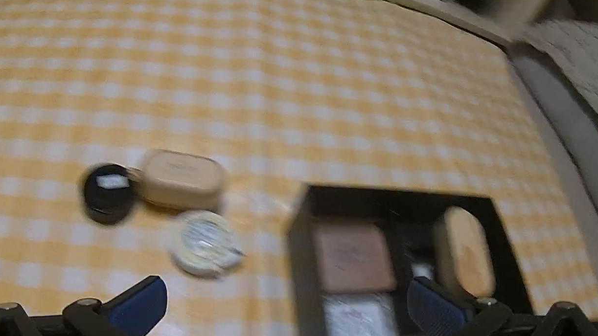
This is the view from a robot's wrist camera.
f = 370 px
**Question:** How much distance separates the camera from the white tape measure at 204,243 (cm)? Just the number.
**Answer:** 27.2

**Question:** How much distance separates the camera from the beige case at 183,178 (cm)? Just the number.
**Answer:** 27.6

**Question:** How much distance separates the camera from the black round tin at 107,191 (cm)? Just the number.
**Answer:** 26.6

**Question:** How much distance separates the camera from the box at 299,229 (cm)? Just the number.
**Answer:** 27.5

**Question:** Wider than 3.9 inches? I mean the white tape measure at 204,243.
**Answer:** nope

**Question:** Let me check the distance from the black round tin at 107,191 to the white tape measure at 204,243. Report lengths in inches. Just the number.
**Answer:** 3.5

